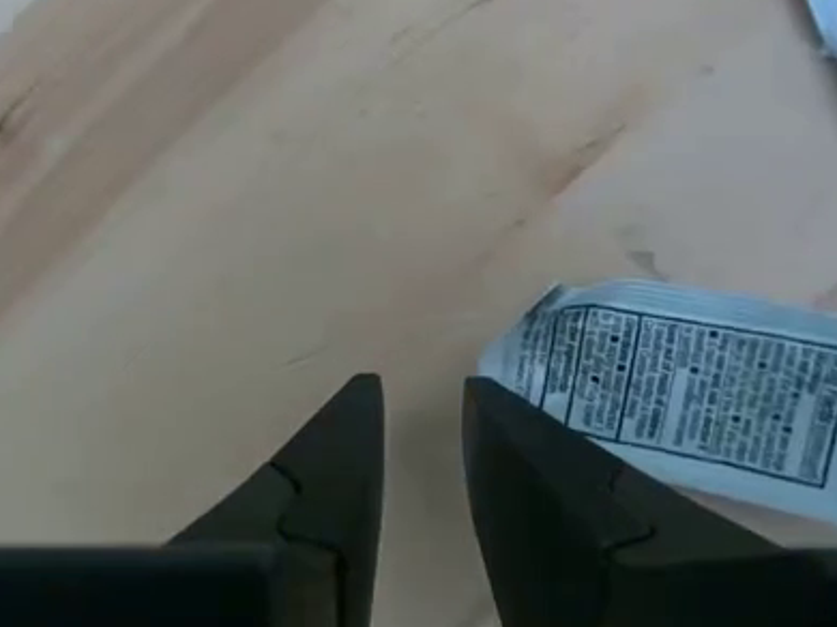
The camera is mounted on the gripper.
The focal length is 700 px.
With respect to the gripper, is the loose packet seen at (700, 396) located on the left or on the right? right
